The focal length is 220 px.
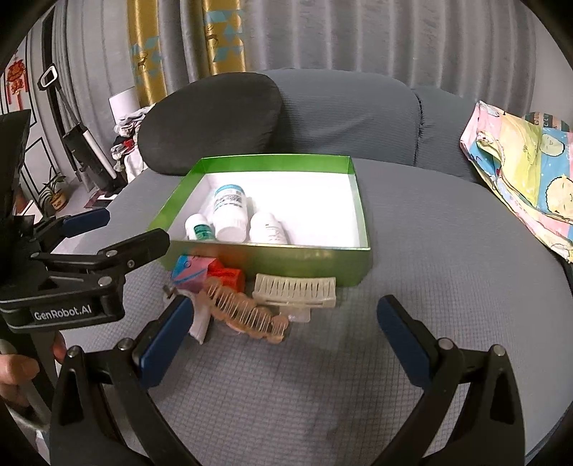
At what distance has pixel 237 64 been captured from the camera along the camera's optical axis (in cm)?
77.4

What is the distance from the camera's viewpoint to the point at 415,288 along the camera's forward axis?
0.242m

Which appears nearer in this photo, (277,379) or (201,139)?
(277,379)

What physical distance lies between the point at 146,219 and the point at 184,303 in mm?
357

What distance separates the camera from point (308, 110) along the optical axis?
48.6cm

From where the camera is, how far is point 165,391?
164mm

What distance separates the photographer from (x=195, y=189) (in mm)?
359

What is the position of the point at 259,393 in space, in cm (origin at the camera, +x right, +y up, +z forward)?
(-2.8, -15.4, 17.2)

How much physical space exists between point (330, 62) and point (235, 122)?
2.121 ft

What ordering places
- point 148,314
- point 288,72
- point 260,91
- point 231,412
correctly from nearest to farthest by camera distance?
point 231,412, point 148,314, point 260,91, point 288,72

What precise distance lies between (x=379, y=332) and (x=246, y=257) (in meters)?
0.169

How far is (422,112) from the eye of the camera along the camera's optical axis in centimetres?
42.5

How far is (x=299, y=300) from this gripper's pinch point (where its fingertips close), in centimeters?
8.4

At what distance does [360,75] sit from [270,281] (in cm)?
58.5

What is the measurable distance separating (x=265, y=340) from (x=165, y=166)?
0.448 metres

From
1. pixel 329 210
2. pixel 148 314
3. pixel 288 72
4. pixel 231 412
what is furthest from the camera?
pixel 288 72

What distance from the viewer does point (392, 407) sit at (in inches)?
5.78

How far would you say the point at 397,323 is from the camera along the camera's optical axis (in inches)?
3.31

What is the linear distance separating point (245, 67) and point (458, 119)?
90.2 cm

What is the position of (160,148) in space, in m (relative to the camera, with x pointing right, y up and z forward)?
(-0.304, 0.205, 0.432)

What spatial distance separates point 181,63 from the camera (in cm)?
71.0

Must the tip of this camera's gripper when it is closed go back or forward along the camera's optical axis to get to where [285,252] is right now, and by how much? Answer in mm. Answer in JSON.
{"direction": "forward", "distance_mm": 90}

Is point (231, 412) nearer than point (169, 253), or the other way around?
point (231, 412)

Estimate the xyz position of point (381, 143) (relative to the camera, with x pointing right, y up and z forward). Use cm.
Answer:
(23.8, 23.3, 49.3)

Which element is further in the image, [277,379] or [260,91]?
[260,91]

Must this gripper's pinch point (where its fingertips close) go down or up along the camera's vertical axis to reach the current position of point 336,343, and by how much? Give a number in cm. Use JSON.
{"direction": "down", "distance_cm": 7.7}

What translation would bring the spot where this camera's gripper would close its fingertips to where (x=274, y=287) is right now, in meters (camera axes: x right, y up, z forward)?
(-0.015, -0.016, 0.087)
